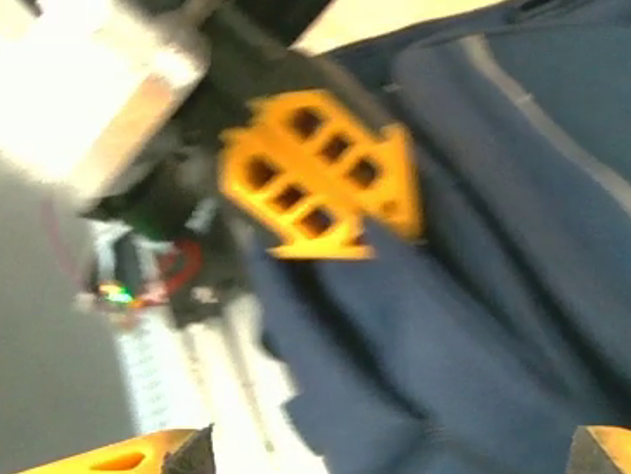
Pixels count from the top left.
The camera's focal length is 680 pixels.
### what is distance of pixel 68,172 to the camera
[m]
That's 0.133 m.

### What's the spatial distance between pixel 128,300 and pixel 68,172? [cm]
About 43.7 cm apart.

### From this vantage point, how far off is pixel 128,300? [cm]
About 55.4 cm.

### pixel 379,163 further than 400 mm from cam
No

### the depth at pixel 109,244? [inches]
About 23.4 in.

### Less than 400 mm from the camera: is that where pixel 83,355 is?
No

